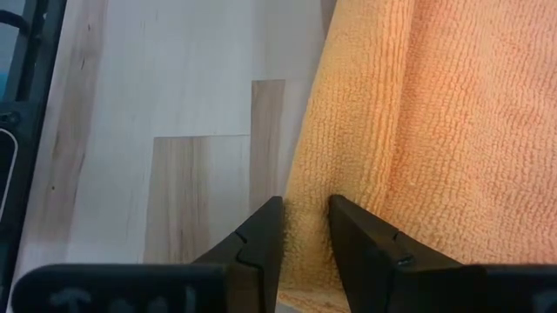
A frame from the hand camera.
How far does point <96, 173> lie from the point of view of this shot?
[a] 55 millimetres
[b] 118 millimetres
[c] 253 millimetres
[d] 26 millimetres
[b] 118 millimetres

Okay, how far behind point <265, 243> does point <36, 90> sit?
[a] 61 millimetres
[b] 117 millimetres
[a] 61 millimetres

Checking: how far is point <372, 249> from my camera right now?
[a] 48 millimetres
[b] 34 millimetres
[c] 68 millimetres
[c] 68 millimetres

Please verify whether the lens is less than 54 millimetres from point <475, 120>.
[a] Yes
[b] No
[b] No

distance camera point <144, 207>
[a] 63 millimetres
[b] 205 millimetres
[c] 114 millimetres
[d] 35 millimetres
[c] 114 millimetres

What's the depth to point <297, 179>?
[a] 49 millimetres
[b] 10 millimetres
[c] 108 millimetres
[d] 23 millimetres
[c] 108 millimetres

If I drew a straight line from point <144, 207> to point <372, 249>, how long would it be?
[a] 153 millimetres
[b] 89 millimetres
[c] 262 millimetres
[b] 89 millimetres

